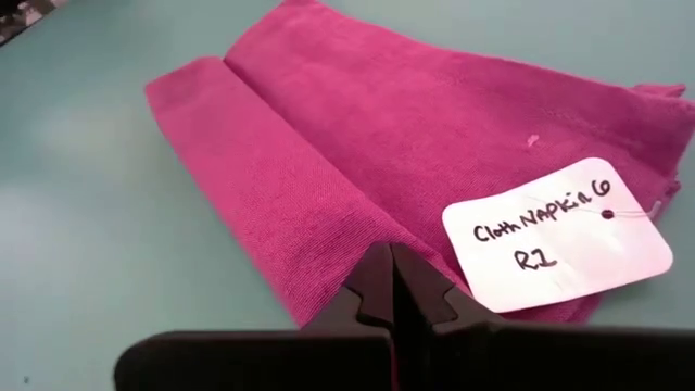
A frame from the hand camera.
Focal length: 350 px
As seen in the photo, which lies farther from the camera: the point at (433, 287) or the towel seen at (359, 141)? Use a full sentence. Comparing the point at (433, 287) with the towel seen at (359, 141), the object at greater depth is the towel seen at (359, 141).
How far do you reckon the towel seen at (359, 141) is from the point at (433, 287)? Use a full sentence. A string stretched from the towel seen at (359, 141) to the point at (433, 287) would measure 11.1 centimeters.
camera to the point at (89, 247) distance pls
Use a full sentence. Measured from the camera, the point at (89, 247) is 21.5 centimeters away.
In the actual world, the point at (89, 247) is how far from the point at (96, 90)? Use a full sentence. distance from the point at (89, 247) to the point at (96, 90) is roughly 19.3 centimeters
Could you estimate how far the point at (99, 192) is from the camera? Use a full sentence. In this image, the depth of the point at (99, 192) is roughly 24.2 centimeters.
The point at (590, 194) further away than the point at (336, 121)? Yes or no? no
